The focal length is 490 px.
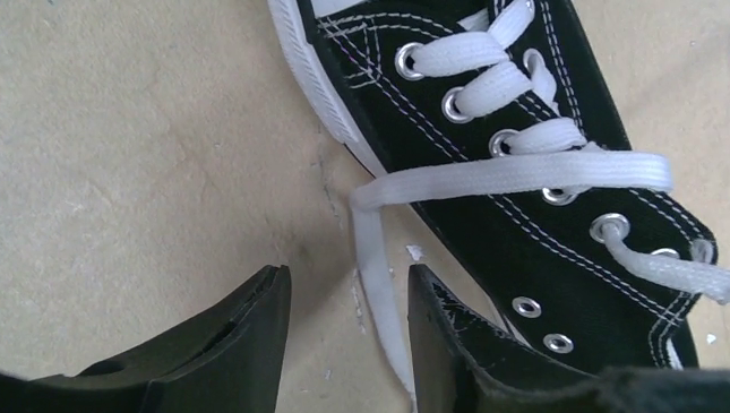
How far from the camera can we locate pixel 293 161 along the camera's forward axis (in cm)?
16.0

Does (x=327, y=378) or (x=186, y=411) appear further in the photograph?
(x=327, y=378)

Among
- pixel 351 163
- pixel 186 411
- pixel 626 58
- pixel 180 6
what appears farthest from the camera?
pixel 626 58

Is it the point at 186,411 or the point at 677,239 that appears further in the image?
the point at 677,239

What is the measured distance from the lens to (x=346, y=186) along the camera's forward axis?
0.166 m

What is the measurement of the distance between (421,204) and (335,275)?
44 millimetres

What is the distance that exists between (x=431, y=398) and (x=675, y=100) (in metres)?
0.181

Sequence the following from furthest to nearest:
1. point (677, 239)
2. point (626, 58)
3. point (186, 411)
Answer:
point (626, 58)
point (677, 239)
point (186, 411)

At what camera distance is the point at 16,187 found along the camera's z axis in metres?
0.138

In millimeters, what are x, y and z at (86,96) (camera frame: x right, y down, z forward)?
(-80, -32, 140)

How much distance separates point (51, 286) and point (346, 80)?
0.105 m

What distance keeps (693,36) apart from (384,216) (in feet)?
0.521

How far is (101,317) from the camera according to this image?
14.9 cm

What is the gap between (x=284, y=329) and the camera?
0.143 m

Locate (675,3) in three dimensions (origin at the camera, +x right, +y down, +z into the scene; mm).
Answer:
(131, -85, 199)

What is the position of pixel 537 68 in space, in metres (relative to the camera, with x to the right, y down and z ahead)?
(0.047, -0.038, 0.131)

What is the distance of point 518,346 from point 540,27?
92 millimetres

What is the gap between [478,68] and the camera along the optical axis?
12.3 cm

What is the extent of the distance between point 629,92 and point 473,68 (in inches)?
4.41

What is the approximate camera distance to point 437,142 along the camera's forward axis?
0.429 feet

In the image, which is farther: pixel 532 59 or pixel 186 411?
pixel 532 59

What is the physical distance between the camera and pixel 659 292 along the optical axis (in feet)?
0.427

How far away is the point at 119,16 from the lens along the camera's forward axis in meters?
0.139
